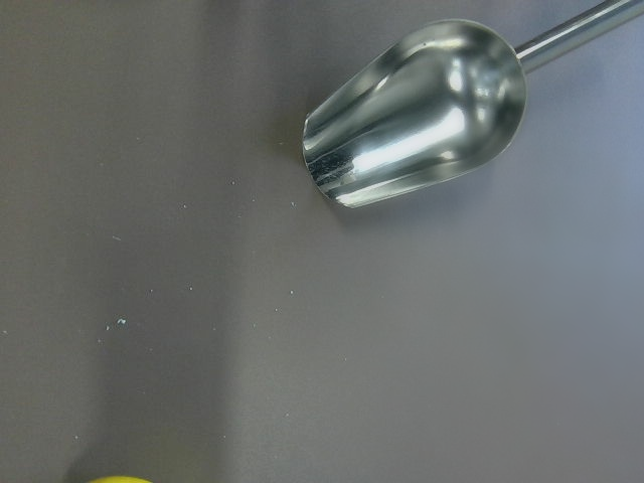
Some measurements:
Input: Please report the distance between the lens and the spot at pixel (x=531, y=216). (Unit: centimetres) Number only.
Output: 34.3
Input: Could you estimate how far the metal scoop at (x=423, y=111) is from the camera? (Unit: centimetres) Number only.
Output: 31.1
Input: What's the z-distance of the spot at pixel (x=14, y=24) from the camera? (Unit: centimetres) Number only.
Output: 31.9
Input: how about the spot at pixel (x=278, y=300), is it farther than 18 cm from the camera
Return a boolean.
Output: true
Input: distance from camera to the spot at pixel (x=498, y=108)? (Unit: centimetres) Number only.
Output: 30.5
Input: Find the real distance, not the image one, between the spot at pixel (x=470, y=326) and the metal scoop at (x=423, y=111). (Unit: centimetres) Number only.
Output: 15.8
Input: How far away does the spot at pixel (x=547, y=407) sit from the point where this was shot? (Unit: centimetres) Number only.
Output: 34.4
